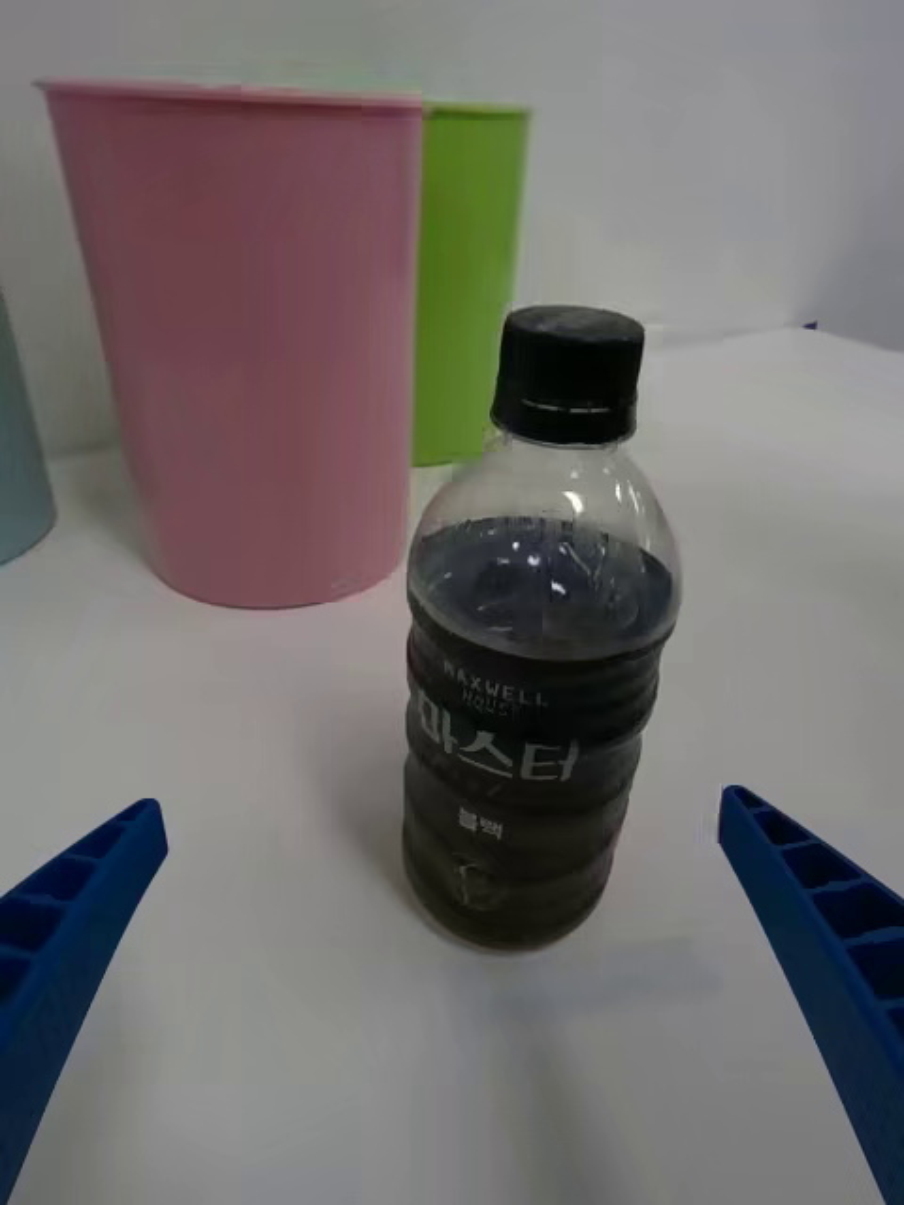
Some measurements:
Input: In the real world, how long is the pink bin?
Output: about 0.23m
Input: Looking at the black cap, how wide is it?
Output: about 0.03m
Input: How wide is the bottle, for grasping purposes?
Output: about 0.06m
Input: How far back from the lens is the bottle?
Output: about 0.16m
